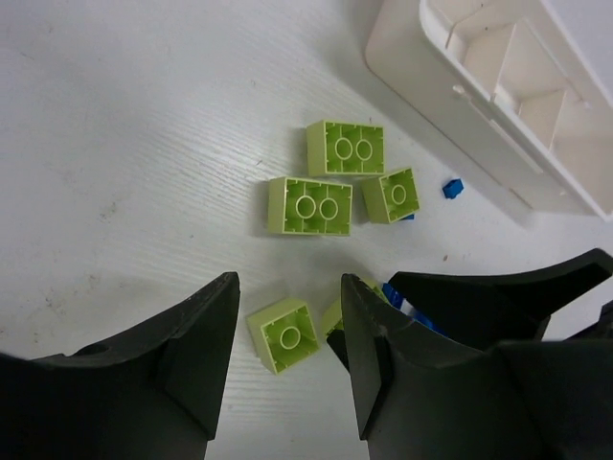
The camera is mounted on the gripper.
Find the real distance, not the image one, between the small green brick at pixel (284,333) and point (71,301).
110 mm
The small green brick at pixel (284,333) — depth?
216 mm
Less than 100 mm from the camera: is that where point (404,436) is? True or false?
true
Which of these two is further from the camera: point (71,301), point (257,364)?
point (257,364)
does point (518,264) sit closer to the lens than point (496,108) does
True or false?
false
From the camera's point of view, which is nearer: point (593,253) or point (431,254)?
point (593,253)
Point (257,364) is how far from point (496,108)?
222 mm
